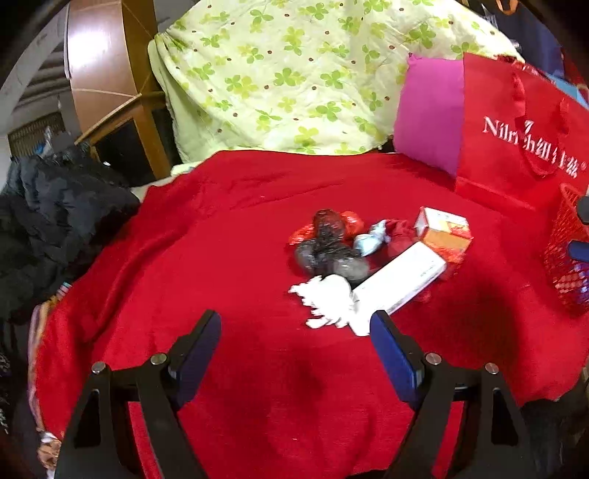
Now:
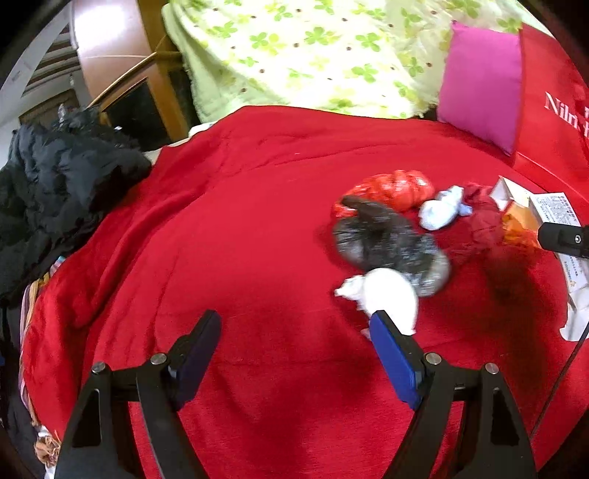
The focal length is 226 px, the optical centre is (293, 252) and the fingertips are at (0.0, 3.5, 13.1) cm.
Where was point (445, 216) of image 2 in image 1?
[371, 246]
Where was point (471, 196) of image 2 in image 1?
[390, 230]
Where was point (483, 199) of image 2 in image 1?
[398, 231]
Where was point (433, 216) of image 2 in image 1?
[361, 246]
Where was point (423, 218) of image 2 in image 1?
[354, 248]
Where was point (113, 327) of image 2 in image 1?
[116, 340]
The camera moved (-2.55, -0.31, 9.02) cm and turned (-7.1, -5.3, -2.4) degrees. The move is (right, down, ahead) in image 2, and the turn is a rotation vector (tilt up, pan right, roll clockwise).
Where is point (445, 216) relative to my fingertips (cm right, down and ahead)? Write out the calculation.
Match in image 1: (371, 246)
Lens distortion: too large to triangulate
Estimated depth ≈ 19.7 cm
Right of the camera ≈ 16.1 cm
Down from the camera ≈ -3.7 cm
From the fingertips = (right, down, depth) - fingertips = (16.1, -3.7, 19.7) - (0.0, 3.5, 13.1) = (16.1, -7.2, 6.6) cm
Between the fingers? no
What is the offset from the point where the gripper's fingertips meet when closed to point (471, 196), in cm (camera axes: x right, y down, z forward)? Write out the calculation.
Match in image 1: (390, 230)
Lens distortion: too large to triangulate
Estimated depth ≈ 17.2 cm
Right of the camera ≈ 18.1 cm
Down from the camera ≈ -5.7 cm
From the fingertips = (right, down, depth) - fingertips = (18.1, -5.7, 17.2) - (0.0, 3.5, 13.1) = (18.1, -9.2, 4.1) cm
Between the fingers? no
